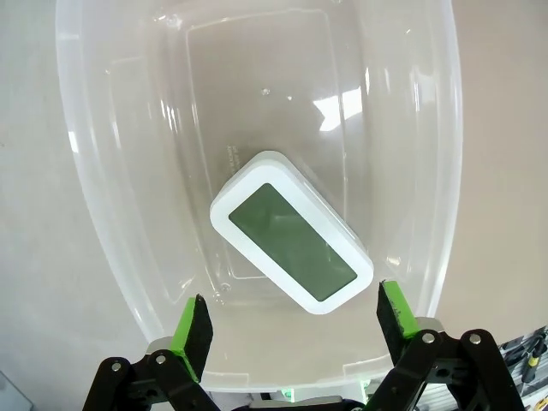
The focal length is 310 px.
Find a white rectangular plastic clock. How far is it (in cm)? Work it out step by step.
Location: (267, 211)
Opposite edges: (258, 269), (328, 205)
Span in pixels = √((328 - 258)² + (269 - 205)²) = 95 px
Actual span ≈ 7.4 cm
Distance = focal length × actual span / span in pixels = 310 × 7.4 / 95 = 24.1 cm
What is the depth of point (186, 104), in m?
0.234
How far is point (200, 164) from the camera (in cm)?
25.6
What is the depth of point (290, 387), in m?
0.221
